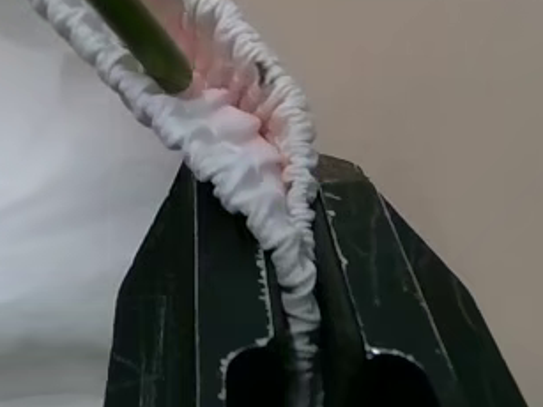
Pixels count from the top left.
The z-distance from the camera to the spot at pixel (260, 337) is 2.4 inches.
The z-distance from the camera to the spot at pixel (190, 275) is 2.5 inches.
The z-distance from the camera to the spot at pixel (229, 53) is 3.1 inches.
The z-distance from the camera to the spot at pixel (209, 34) is 3.1 inches.
The z-distance from the camera to the spot at pixel (144, 315) is 2.5 inches.
